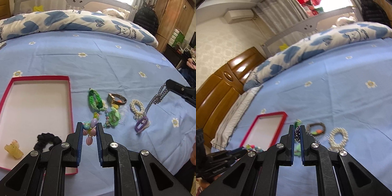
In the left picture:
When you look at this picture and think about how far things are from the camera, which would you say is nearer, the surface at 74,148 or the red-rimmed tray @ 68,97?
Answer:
The surface at 74,148.
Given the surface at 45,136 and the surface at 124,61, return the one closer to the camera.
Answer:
The surface at 45,136.
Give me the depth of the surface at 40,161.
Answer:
Around 2.2 inches.
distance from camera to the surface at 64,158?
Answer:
Around 2.6 inches.
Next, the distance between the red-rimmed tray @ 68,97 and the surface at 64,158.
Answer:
Around 9.3 inches.
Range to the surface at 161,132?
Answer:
Around 11.3 inches.
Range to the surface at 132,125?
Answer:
Around 11.2 inches.
